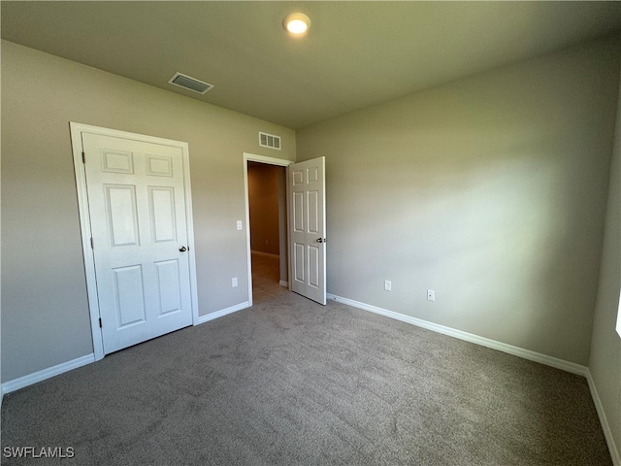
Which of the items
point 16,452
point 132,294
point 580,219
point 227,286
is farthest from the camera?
point 227,286

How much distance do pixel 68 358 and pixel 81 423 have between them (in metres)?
0.80

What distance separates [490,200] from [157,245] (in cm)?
328

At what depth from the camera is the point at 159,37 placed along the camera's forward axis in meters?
1.71

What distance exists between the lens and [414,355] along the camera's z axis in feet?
7.32

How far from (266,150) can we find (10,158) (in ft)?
7.81

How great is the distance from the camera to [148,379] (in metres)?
1.95

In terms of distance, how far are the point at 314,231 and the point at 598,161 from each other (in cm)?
267

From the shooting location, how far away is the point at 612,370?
144 centimetres

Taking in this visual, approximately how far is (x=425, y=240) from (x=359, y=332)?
1.24m

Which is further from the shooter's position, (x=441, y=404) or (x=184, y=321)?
(x=184, y=321)

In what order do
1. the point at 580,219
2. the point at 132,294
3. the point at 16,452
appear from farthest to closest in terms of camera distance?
1. the point at 132,294
2. the point at 580,219
3. the point at 16,452

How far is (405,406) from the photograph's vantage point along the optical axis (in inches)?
65.6

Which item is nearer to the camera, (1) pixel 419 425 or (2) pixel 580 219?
(1) pixel 419 425

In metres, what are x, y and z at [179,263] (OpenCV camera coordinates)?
(-1.46, 0.34, 2.69)

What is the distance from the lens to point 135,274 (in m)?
2.39

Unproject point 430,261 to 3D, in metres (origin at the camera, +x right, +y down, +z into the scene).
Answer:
(1.31, 0.31, 2.65)

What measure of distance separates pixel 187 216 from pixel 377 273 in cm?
235

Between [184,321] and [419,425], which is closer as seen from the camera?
[419,425]

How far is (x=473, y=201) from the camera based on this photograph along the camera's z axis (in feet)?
7.64

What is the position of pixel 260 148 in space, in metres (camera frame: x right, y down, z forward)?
(-0.69, -1.18, 3.37)

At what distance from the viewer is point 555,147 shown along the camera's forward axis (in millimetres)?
1939

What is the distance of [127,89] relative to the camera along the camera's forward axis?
88.9 inches
